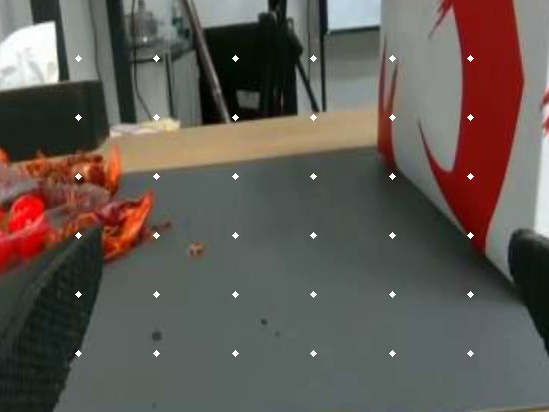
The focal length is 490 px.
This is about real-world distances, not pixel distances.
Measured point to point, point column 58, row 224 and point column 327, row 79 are 259.6 cm apart.
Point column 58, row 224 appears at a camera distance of 35.6 cm.
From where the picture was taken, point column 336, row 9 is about 257.2 cm away.
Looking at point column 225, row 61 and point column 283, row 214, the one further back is point column 225, row 61.
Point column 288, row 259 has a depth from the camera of 34.5 cm.
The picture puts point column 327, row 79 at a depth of 284.7 cm.
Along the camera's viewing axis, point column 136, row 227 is 40.2 cm out.
